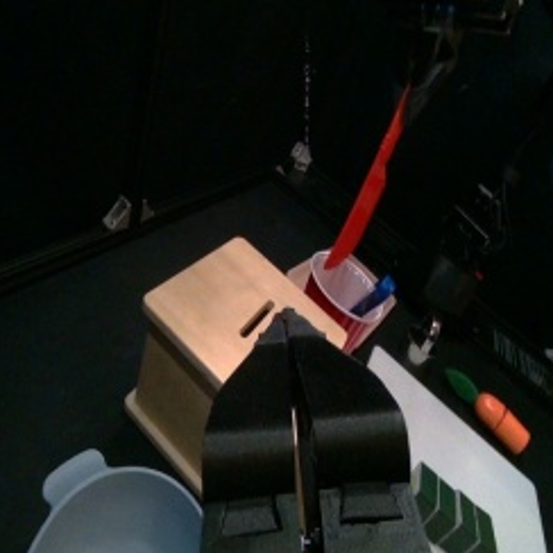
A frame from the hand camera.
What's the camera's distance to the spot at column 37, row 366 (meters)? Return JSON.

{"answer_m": 0.345}

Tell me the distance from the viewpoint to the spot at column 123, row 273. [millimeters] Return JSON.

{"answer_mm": 476}

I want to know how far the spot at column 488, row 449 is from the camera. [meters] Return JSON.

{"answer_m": 0.554}

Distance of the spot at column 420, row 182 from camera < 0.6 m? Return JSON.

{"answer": false}

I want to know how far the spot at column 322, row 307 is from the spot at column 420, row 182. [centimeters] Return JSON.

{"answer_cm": 72.1}

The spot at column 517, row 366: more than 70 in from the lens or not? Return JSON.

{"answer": false}

